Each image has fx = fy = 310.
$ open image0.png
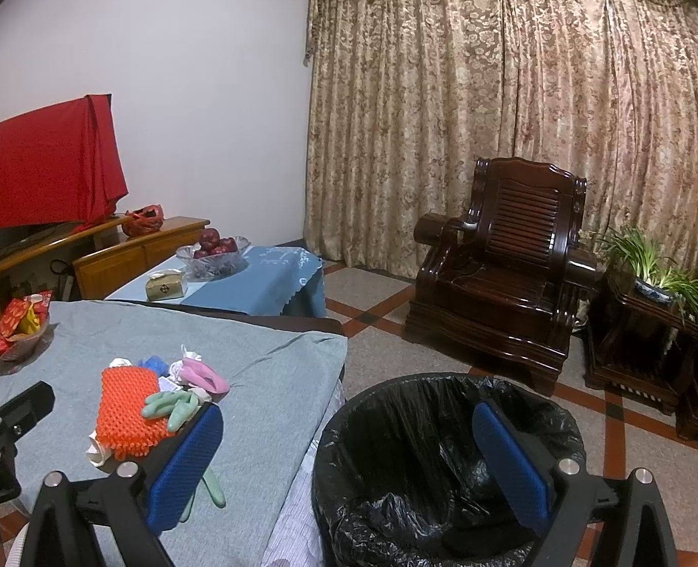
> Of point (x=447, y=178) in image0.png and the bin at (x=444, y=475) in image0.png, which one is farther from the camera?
Point (x=447, y=178) in image0.png lies farther out.
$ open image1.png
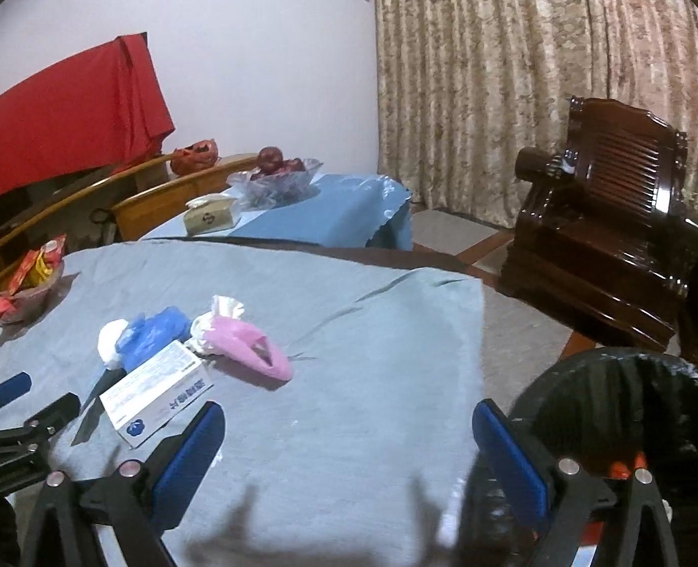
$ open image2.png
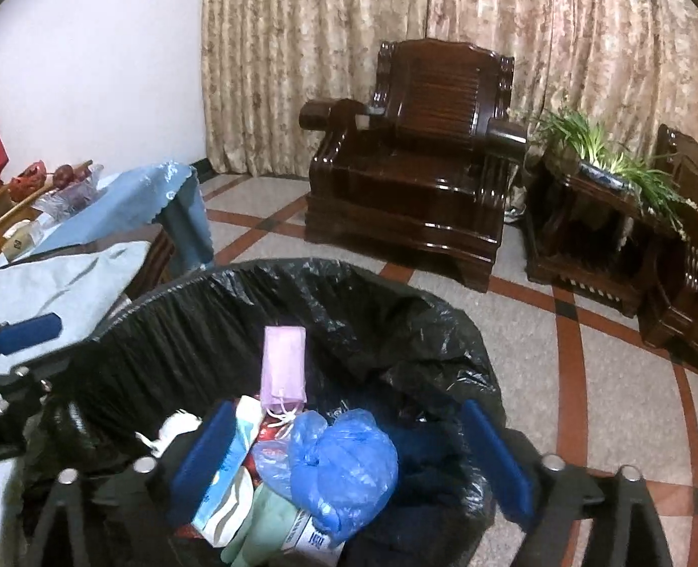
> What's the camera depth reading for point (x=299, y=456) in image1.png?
About 0.6 ft from the camera.
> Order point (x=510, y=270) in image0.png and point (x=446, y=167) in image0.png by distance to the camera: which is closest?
It looks like point (x=510, y=270) in image0.png is nearer.
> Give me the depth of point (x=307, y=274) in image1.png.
About 1.4 ft from the camera.
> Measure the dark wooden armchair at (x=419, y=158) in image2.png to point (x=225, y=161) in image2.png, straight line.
That's roughly 5.7 ft.
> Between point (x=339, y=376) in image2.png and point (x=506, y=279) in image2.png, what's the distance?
approx 3.6 ft
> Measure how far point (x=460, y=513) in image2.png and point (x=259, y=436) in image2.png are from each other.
Just about 0.6 ft.
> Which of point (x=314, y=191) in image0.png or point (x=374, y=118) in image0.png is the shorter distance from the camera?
Should be point (x=374, y=118) in image0.png.
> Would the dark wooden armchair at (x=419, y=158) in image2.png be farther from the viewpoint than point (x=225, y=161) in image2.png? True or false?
false
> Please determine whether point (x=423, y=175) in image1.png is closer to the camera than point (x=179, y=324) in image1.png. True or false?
false
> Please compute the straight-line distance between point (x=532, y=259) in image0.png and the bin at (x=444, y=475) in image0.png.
It's about 4.9 ft.
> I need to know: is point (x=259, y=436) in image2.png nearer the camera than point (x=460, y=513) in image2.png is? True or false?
false
